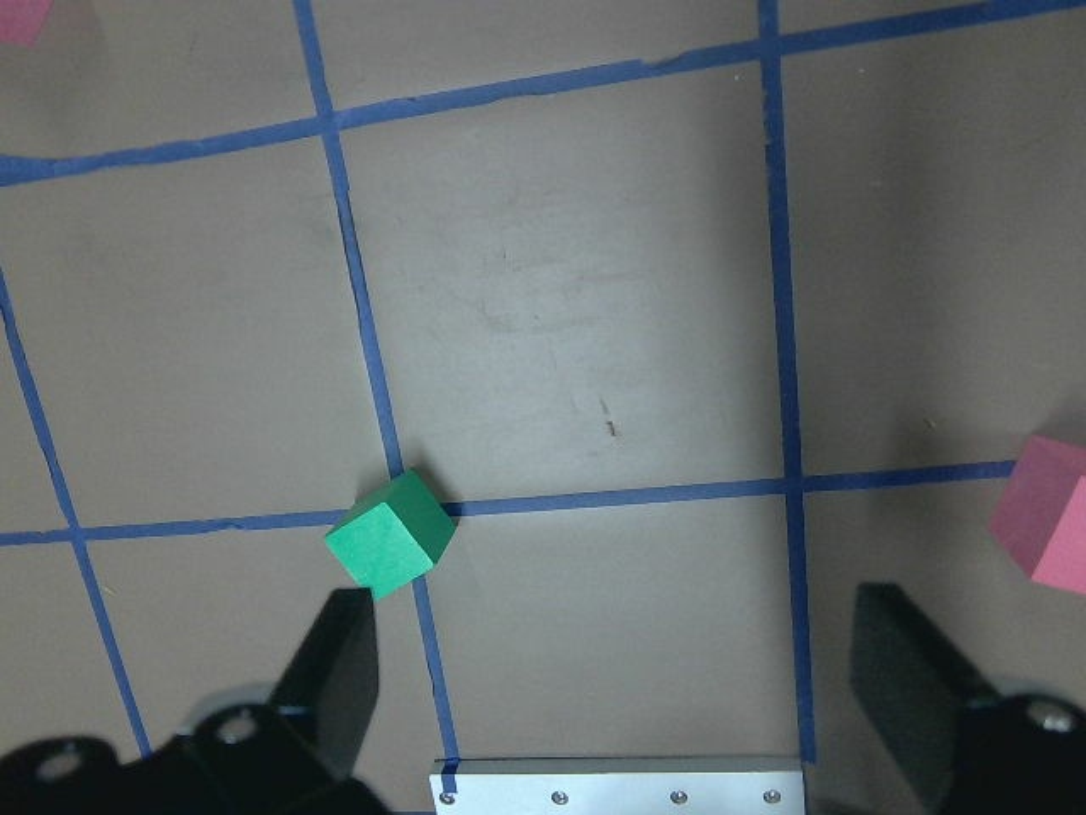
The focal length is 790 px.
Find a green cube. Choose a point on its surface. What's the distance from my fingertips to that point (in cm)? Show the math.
Where the fingertips would meet: pixel (612, 598), depth ≈ 15.9 cm
Green cube: pixel (394, 535), depth ≈ 45.0 cm
Ahead = object depth − fingertip depth = 45.0 − 15.9 = 29.1 cm
Right of the fingertips ≈ -10.3 cm
Down from the fingertips ≈ 3.5 cm
Distance = √(ahead² + right² + down²) = √(29.1² + (-10.3)² + 3.5²) = 31.1 cm
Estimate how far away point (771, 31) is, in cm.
39.4
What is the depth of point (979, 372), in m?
0.428
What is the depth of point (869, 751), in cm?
50.8
